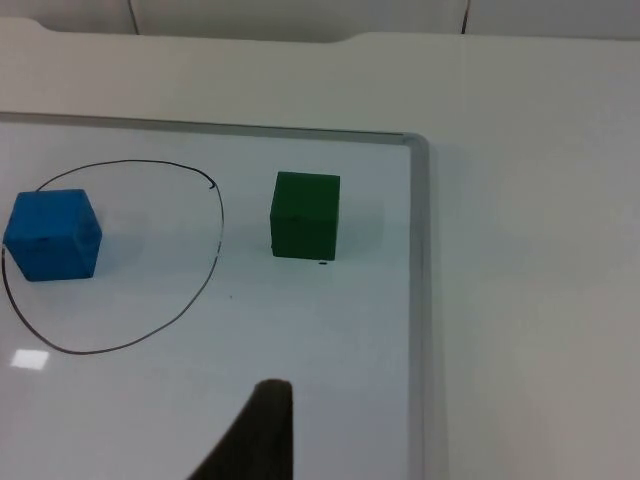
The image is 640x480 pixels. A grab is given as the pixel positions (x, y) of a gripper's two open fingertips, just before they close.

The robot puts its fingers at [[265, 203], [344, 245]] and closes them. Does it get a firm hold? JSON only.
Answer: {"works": true}

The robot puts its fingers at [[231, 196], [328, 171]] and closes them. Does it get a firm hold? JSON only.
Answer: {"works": false, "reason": "misses"}

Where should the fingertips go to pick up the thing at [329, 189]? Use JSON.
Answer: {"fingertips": [[262, 218], [351, 224]]}

